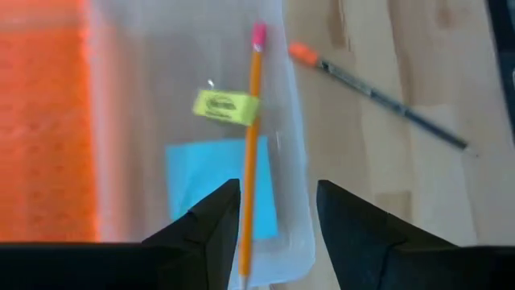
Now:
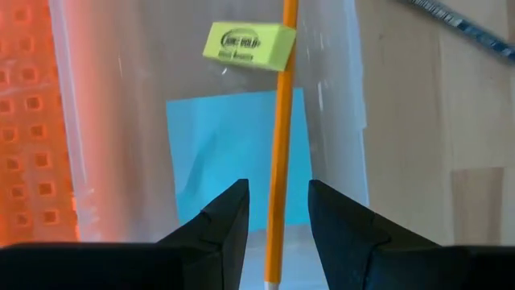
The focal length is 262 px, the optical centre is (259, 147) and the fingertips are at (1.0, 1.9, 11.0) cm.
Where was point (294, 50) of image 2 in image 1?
[258, 112]
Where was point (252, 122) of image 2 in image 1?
[228, 161]
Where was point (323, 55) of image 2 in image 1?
[278, 114]
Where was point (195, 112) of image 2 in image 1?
[187, 154]
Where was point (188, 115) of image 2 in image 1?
[182, 156]
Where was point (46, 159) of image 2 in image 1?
[76, 189]
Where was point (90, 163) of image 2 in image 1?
[109, 192]
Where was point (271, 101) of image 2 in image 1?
[242, 147]
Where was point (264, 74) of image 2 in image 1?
[237, 128]
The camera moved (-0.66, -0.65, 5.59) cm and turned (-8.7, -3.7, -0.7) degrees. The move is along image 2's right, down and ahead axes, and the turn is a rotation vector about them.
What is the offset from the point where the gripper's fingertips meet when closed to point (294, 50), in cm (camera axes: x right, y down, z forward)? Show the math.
Match in image 1: (258, 112)
Lens distortion: small
Corrected for the turn = (258, 112) rotated by (8.7, 3.7, 0.7) degrees = (276, 70)
Parallax in y = 70 - 50 = 20 px
Pixels from centre = 70 - 147 = -77 px
Depth = (focal length * move down - pixels from centre * move ahead) / parallax = (262 * (-0.65) - (-77) * 5.59) / 20 = (-170.3 - (-430.43)) / 20 = 260.13 / 20 = 13.0 cm
Right of the camera = (x - centre x) * depth / focal length = (294 - 259) * 13.0 / 262 = 1.7 cm
Down from the camera = (y - centre y) * depth / focal length = (50 - 147) * 13.0 / 262 = -4.8 cm
From the fingertips = (right, down, depth) - fingertips = (1.7, -4.8, 13.0) - (1.0, 1.9, 11.0) = (0.7, -6.7, 2.0) cm
Is that point where the fingertips would close? no
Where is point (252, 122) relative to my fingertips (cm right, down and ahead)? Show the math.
Match in image 1: (228, 161)
Lens distortion: small
Corrected for the turn = (228, 161) rotated by (8.7, 3.7, 0.7) degrees = (245, 121)
Parallax in x = 245 - 252 = -7 px, too small to triangulate
Depth by eye ≈ 14.2 cm
Right of the camera = (x - centre x) * depth / focal length = (252 - 259) * 14.2 / 262 = -0.4 cm
Down from the camera = (y - centre y) * depth / focal length = (122 - 147) * 14.2 / 262 = -1.4 cm
From the fingertips = (right, down, depth) - fingertips = (-0.4, -1.4, 14.2) - (1.0, 1.9, 11.0) = (-1.4, -3.3, 3.2) cm
Is that point where the fingertips would close? no
